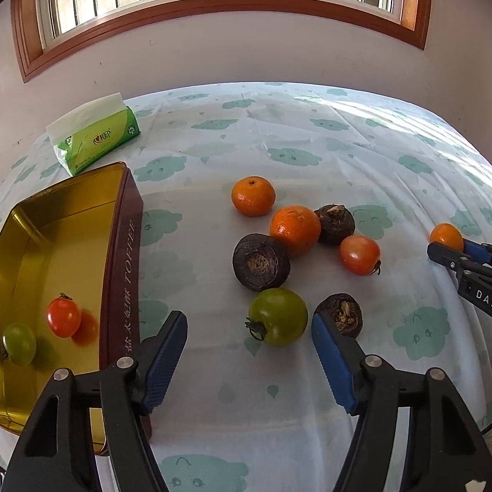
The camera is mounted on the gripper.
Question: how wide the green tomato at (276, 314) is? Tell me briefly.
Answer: About 36 mm, judging by the image.

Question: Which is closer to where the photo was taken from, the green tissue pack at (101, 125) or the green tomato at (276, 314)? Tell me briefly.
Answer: The nearer one is the green tomato.

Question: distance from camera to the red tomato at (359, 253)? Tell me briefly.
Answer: Around 160 mm.

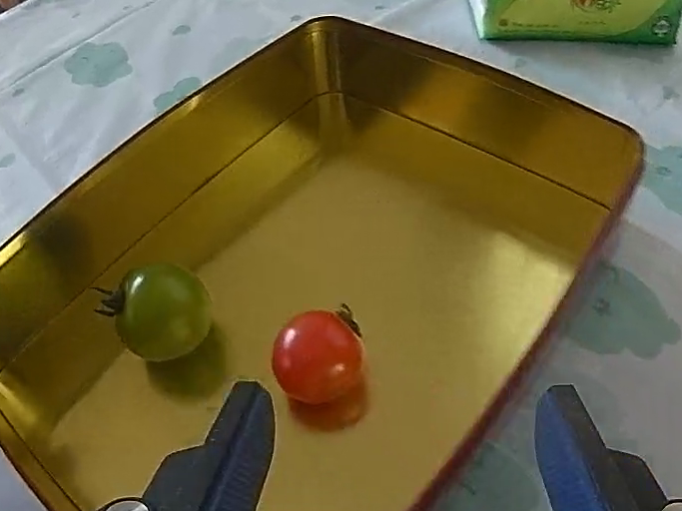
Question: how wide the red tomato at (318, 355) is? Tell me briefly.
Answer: About 31 mm, judging by the image.

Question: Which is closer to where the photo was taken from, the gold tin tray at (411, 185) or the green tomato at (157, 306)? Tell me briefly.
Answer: The nearer one is the green tomato.

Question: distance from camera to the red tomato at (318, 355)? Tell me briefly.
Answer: Around 196 mm.

